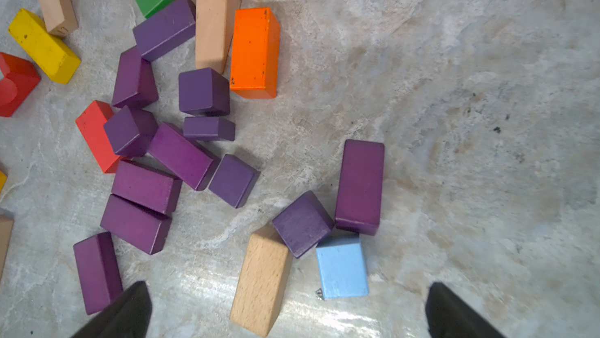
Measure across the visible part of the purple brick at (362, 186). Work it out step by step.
True span ≈ 3.1 cm
Opposite edges: (339, 184), (381, 189)
Span in the image = √((381 - 339)² + (189 - 184)²) = 42 px
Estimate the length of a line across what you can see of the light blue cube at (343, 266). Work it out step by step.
True span ≈ 3.2 cm
Opposite edges: (319, 270), (365, 263)
Span in the image = √((365 - 319)² + (270 - 263)²) = 47 px
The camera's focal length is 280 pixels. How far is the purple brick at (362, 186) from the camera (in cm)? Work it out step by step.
Distance = focal length × true span / span in the image = 280 × 3.1 / 42 = 20.7 cm
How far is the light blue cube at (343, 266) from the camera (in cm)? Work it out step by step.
Distance = focal length × true span / span in the image = 280 × 3.2 / 47 = 19.1 cm
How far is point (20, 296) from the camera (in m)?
0.289
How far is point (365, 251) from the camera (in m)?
0.217
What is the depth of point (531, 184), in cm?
19.6
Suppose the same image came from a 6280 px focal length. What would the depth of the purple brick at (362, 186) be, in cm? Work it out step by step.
Distance = focal length × true span / span in the image = 6280 × 3.1 / 42 = 463.5 cm
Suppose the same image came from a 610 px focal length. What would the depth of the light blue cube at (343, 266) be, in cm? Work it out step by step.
Distance = focal length × true span / span in the image = 610 × 3.2 / 47 = 41.5 cm
